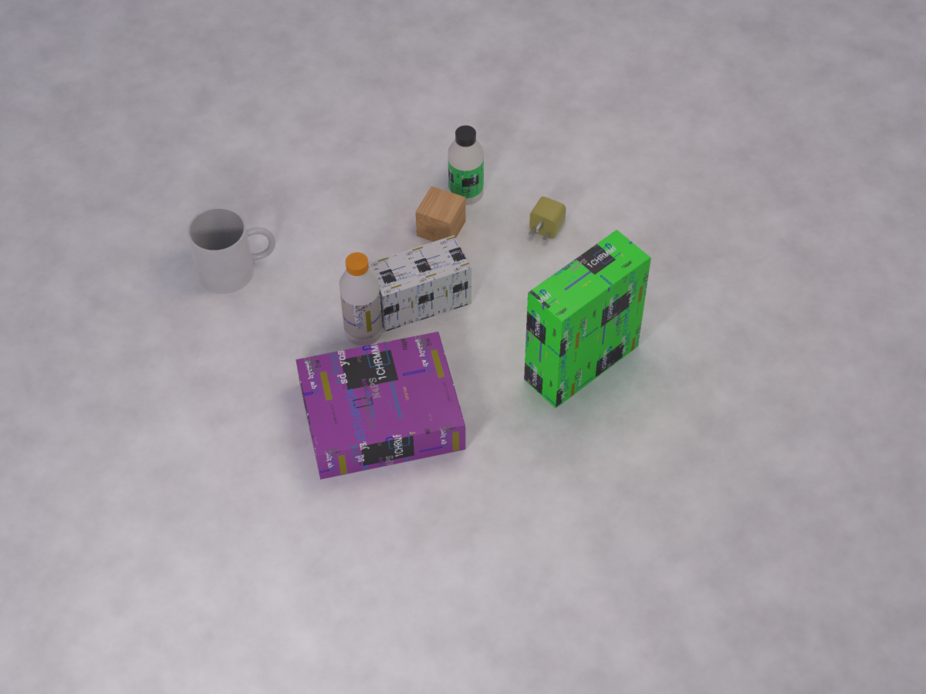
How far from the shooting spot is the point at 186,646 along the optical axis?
187.1 cm

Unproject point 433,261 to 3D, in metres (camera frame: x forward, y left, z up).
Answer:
(2.114, 0.041, 0.117)

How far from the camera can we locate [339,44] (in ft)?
8.15

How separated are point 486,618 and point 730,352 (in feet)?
1.72

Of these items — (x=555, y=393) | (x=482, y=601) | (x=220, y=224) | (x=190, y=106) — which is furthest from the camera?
(x=190, y=106)

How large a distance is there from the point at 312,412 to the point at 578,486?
0.36m

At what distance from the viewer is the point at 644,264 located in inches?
77.62

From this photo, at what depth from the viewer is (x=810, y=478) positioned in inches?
78.88

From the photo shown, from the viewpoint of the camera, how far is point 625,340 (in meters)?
2.08

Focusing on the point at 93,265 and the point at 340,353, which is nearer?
the point at 340,353

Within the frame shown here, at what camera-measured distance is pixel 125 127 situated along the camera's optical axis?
2.38m

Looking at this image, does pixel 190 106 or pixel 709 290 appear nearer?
pixel 709 290

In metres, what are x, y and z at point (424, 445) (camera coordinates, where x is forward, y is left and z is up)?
(2.000, 0.049, -0.127)

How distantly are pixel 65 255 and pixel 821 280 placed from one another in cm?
108.5

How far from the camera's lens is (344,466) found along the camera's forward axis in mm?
1994

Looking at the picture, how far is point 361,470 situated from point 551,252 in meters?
0.45

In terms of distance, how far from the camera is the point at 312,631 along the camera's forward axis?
188.2cm

